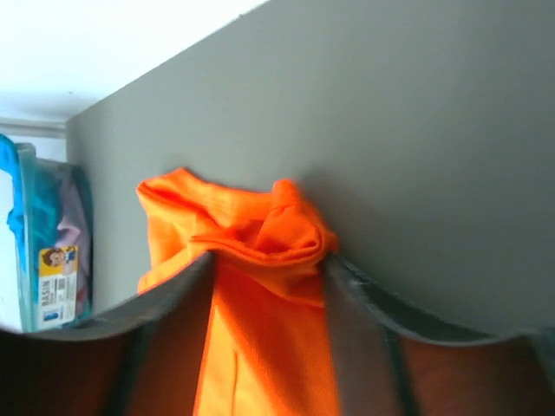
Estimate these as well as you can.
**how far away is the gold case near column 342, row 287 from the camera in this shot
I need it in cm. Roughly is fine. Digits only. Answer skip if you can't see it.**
skip

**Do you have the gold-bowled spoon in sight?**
no

